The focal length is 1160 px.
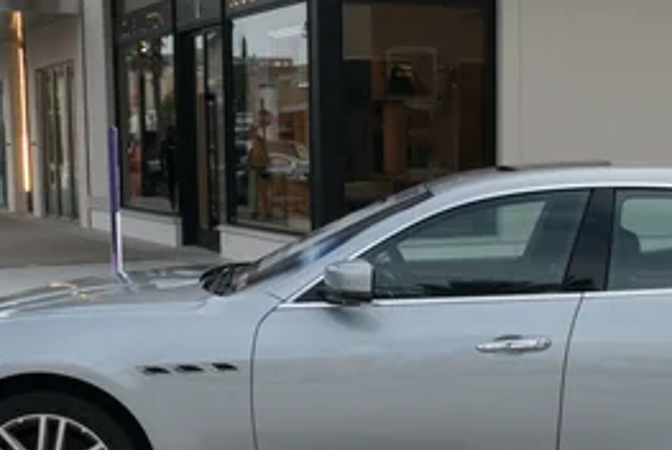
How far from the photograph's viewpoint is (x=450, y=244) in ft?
14.8

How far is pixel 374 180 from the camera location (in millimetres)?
12982

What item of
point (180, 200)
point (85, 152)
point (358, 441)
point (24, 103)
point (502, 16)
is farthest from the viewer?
point (24, 103)

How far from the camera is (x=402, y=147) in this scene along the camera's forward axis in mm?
13150

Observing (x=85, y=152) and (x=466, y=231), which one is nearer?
(x=466, y=231)

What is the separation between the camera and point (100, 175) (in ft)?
67.9

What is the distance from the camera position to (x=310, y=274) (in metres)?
4.50

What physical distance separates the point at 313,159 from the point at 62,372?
850 cm

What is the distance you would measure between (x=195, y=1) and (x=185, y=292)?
12.0 meters

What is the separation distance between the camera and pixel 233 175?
50.7 ft

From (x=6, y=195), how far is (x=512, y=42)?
59.1 ft

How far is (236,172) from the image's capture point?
50.4 ft

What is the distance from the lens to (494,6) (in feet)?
43.4

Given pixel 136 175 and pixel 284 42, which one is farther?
pixel 136 175

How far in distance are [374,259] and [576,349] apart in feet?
2.78

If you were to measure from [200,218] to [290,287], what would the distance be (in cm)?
1289

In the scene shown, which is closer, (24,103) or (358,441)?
(358,441)

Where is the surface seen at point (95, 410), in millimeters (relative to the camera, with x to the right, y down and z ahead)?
(-882, 687, 4470)

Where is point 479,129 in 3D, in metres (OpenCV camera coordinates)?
(1.66, -1.11, 13.40)

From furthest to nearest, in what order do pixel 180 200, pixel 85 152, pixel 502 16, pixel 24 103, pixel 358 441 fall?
pixel 24 103
pixel 85 152
pixel 180 200
pixel 502 16
pixel 358 441

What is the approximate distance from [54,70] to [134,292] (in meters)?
19.5

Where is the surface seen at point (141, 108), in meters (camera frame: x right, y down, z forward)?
(-3.07, -1.86, 19.08)

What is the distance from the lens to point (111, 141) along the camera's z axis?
854 centimetres
